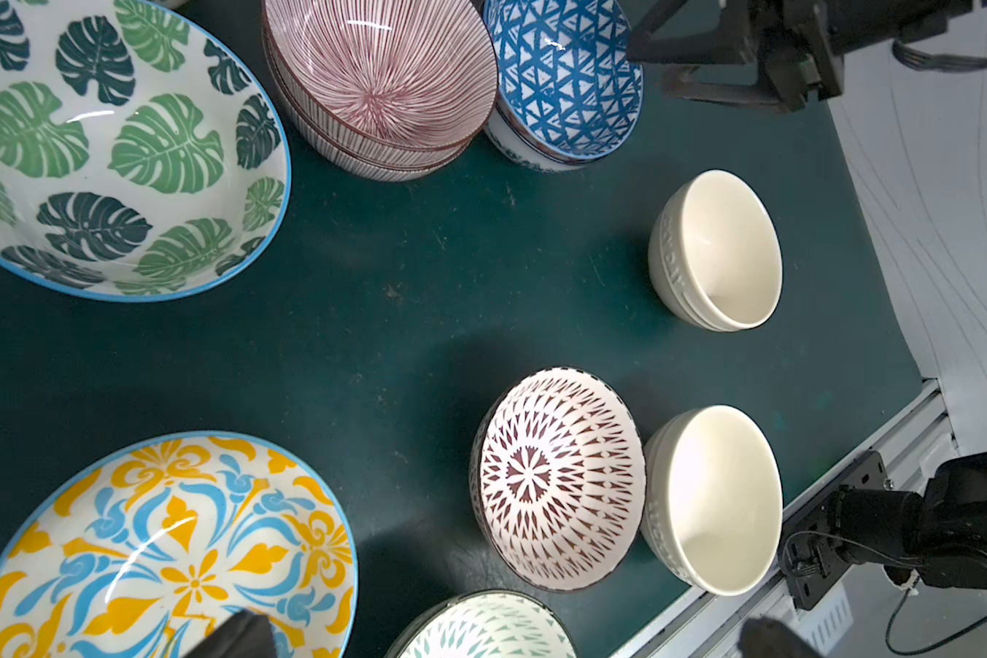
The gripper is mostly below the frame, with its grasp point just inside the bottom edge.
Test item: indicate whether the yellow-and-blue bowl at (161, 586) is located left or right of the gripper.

left

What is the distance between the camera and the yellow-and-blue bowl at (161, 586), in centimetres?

21.1

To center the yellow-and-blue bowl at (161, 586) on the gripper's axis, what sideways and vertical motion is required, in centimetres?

14.8 to the left / 8.6 down

